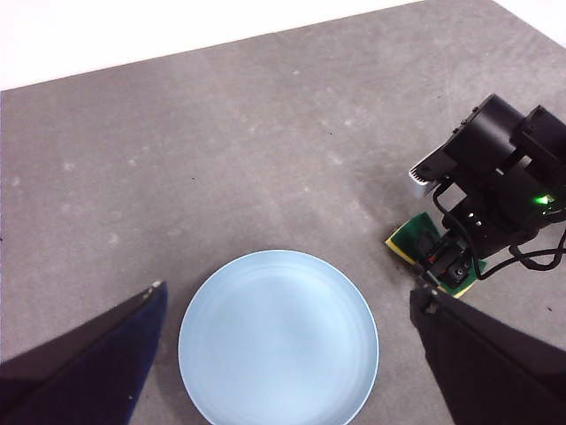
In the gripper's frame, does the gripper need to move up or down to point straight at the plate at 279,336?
down
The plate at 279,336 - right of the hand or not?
nope
